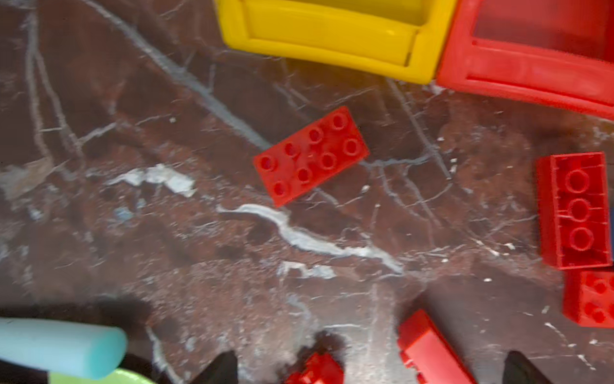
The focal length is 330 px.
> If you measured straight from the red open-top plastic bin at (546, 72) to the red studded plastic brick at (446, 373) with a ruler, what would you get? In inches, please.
Just about 6.4in.
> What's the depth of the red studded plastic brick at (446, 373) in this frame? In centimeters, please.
It's 17.3cm away.
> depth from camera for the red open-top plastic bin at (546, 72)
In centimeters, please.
Approximately 15.3cm.
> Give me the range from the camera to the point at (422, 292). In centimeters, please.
I'd estimate 20.6cm.
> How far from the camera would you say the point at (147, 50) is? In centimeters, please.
It's roughly 23.7cm from the lens.
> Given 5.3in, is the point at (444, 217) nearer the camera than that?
no
